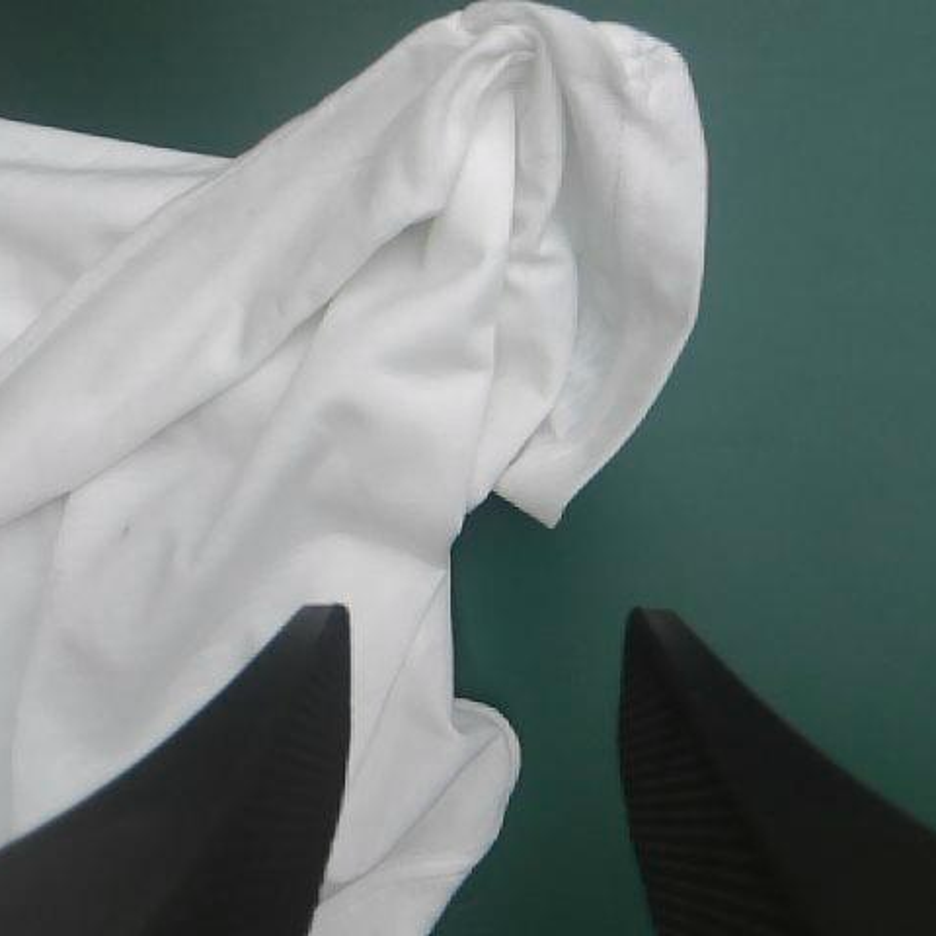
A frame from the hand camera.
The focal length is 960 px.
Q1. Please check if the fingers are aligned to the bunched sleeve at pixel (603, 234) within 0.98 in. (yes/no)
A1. no

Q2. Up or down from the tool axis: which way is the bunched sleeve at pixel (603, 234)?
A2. up

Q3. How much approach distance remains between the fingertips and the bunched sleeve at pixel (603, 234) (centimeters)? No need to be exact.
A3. 16 cm

